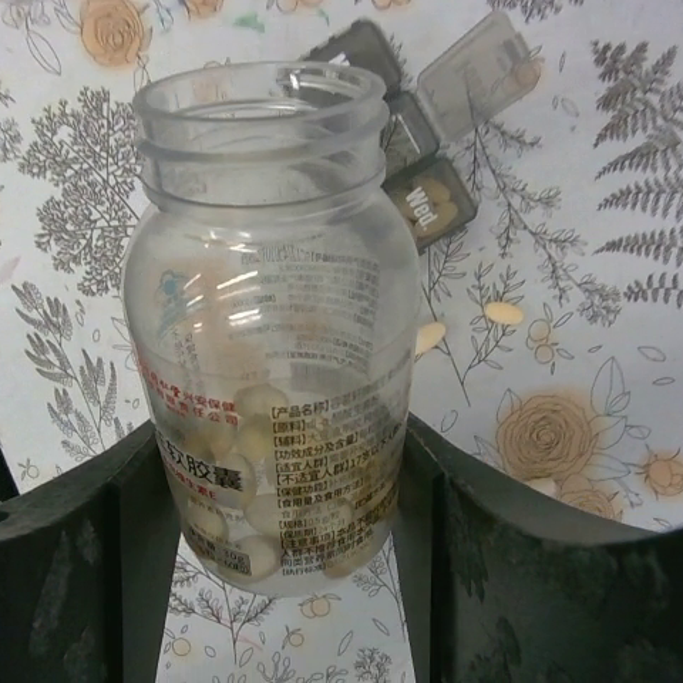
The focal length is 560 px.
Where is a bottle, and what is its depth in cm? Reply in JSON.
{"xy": [272, 276], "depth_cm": 7.6}
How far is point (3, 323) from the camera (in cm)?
24.7
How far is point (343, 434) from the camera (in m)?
0.088
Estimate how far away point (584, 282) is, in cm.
23.5
